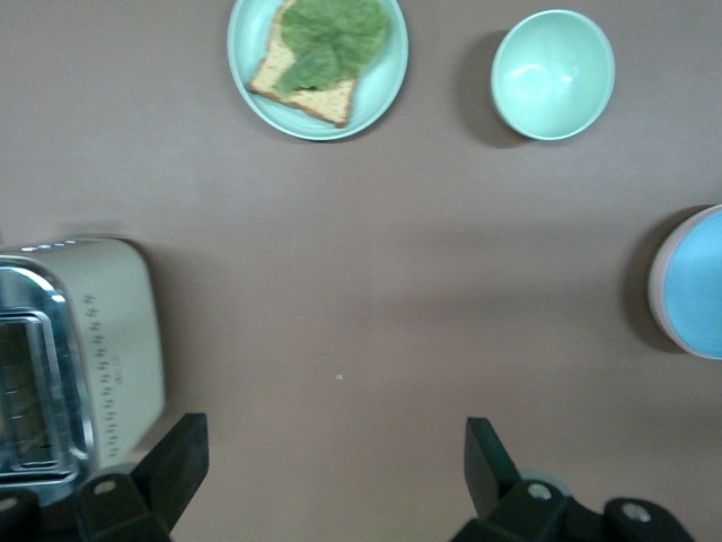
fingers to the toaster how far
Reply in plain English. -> Roughly 33 cm.
